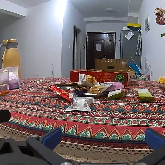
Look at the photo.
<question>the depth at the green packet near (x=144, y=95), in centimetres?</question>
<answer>36.7 cm</answer>
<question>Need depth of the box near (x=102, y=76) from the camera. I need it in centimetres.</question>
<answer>63.7 cm</answer>
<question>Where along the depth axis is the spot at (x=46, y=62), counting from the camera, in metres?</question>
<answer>3.245 m</answer>
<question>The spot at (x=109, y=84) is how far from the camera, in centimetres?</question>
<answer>43.8 cm</answer>
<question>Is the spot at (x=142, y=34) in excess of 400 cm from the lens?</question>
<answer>nope</answer>
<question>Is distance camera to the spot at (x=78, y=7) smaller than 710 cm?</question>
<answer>yep</answer>
